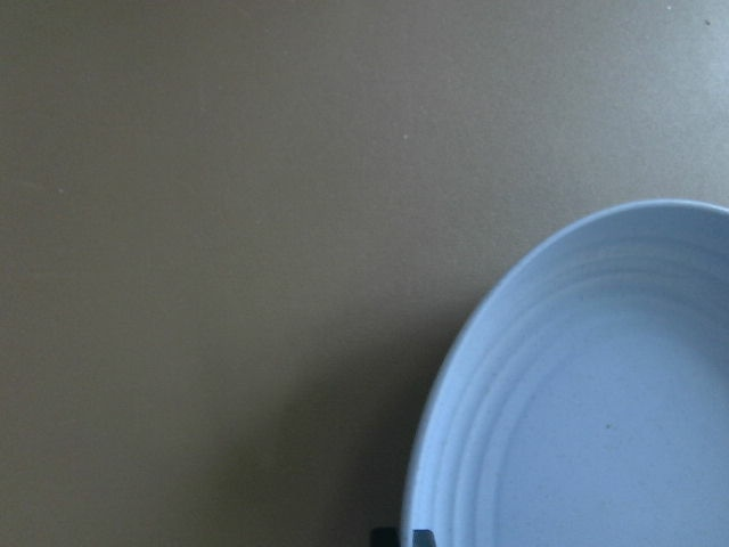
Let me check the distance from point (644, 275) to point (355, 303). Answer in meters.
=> about 0.121 m
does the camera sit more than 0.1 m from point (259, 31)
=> yes
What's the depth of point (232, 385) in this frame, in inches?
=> about 8.3 in
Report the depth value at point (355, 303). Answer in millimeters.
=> about 243 mm
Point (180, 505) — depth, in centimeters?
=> about 19.7 cm
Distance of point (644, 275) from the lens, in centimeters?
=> about 21.3 cm
